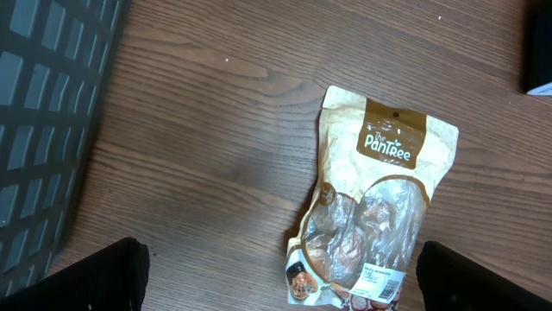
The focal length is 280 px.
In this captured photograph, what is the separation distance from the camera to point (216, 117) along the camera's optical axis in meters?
0.29

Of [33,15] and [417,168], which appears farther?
[417,168]

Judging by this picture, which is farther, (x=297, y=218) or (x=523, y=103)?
(x=523, y=103)

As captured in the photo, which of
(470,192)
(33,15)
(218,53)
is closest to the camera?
(33,15)

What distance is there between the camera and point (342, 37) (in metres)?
0.30

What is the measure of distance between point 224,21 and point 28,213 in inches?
9.14

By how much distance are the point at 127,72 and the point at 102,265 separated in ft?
0.83

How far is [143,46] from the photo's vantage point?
0.28 metres

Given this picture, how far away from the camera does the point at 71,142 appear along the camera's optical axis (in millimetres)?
219

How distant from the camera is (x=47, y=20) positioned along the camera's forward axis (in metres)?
0.16

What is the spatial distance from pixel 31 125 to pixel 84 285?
14.8 cm

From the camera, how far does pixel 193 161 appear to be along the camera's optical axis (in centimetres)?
28.9

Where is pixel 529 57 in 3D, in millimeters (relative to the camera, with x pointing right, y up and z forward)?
(292, 114, 322)

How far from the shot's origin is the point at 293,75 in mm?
295

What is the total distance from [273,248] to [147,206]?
139 millimetres

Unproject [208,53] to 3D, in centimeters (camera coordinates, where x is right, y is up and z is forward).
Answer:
(-7.0, 10.4, 28.5)

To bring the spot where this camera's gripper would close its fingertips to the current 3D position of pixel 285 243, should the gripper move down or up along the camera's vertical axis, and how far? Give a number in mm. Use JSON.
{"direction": "down", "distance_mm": 60}

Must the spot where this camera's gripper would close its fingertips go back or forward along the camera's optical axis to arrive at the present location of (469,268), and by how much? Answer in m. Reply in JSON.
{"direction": "back", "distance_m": 0.023}

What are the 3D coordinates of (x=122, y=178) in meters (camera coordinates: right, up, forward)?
(-0.156, -0.022, 0.283)

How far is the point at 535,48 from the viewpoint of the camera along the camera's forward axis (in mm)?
308

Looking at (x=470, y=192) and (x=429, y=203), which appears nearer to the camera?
(x=429, y=203)

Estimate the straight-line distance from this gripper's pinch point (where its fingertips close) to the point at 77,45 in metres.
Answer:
0.20

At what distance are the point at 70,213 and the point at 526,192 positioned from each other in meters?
0.50

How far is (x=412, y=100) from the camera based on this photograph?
1.018 ft

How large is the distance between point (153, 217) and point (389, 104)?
28.0 centimetres

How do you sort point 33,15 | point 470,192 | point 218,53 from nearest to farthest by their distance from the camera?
point 33,15
point 218,53
point 470,192

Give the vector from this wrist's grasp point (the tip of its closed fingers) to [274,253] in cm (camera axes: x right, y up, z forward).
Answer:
(-0.2, -7.2, 20.8)
